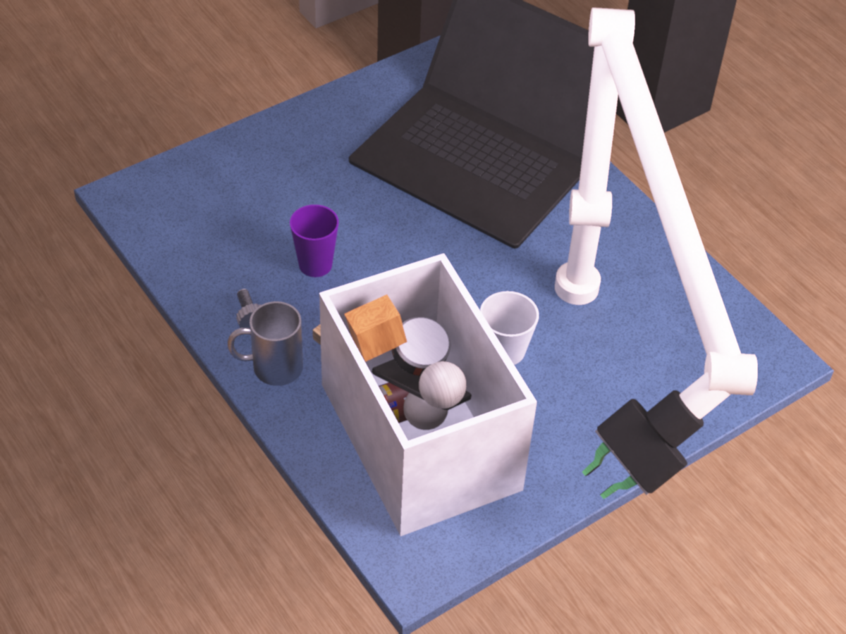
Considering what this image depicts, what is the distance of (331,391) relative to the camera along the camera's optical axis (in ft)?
7.599

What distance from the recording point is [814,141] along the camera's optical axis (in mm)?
3849

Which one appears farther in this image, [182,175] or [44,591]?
[44,591]

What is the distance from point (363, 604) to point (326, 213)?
876 mm

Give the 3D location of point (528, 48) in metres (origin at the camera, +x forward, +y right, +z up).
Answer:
(2.689, 0.187, 0.478)

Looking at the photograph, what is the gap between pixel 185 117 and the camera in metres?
3.826

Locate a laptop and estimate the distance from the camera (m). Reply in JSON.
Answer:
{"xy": [492, 120], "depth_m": 2.751}

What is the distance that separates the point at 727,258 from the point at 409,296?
1.500m

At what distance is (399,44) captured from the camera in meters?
3.735

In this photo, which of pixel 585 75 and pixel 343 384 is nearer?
pixel 343 384

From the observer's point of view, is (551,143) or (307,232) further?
(551,143)

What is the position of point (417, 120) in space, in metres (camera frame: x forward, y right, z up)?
(2.745, -0.011, 0.357)

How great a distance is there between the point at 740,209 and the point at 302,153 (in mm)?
1399

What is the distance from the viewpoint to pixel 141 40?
4.012 meters

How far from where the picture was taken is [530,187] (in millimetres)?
2642

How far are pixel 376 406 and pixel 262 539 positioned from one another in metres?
1.037

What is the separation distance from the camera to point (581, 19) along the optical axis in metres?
4.132

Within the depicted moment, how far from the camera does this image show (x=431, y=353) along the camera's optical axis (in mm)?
2235
